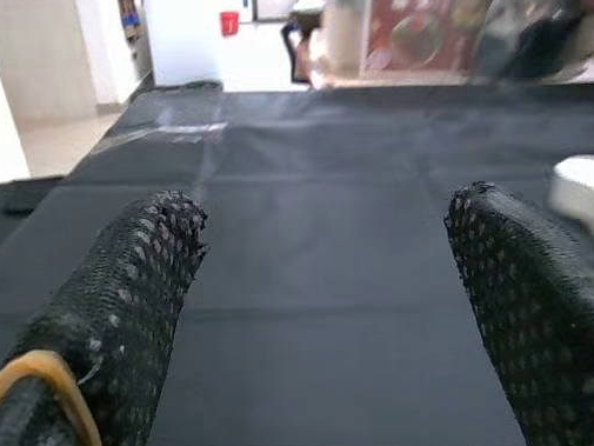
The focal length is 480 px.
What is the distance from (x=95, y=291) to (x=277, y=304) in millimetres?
285

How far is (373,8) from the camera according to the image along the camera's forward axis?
2.747ft

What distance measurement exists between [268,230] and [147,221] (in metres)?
0.358

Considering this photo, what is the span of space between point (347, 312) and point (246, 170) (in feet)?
0.904

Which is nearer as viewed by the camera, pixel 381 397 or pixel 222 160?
pixel 381 397

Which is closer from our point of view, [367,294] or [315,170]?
[367,294]

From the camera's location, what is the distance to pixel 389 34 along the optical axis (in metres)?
0.863

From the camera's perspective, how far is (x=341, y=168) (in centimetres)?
56.5

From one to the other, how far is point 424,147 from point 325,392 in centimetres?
42.6

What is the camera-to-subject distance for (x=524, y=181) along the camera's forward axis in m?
0.532

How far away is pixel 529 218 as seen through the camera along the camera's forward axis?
0.080 m

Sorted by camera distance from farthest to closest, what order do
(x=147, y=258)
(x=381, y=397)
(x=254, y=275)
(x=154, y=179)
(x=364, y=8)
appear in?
(x=364, y=8) > (x=154, y=179) > (x=254, y=275) > (x=381, y=397) > (x=147, y=258)

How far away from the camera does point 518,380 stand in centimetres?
7.6

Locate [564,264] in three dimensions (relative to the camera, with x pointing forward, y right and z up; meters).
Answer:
(0.069, 0.038, -0.006)

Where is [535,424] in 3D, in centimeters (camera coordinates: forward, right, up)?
(7.2, 3.4, -2.9)

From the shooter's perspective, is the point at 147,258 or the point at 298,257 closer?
the point at 147,258

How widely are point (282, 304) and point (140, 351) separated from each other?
280 mm

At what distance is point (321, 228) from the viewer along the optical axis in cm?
44.1

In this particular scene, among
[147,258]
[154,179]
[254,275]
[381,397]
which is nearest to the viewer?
[147,258]

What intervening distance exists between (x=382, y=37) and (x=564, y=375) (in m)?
0.885

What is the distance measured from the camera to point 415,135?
0.665 meters

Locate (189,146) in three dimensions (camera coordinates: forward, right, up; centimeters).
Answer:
(63.4, -14.4, 10.3)

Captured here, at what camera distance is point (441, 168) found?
22.29 inches
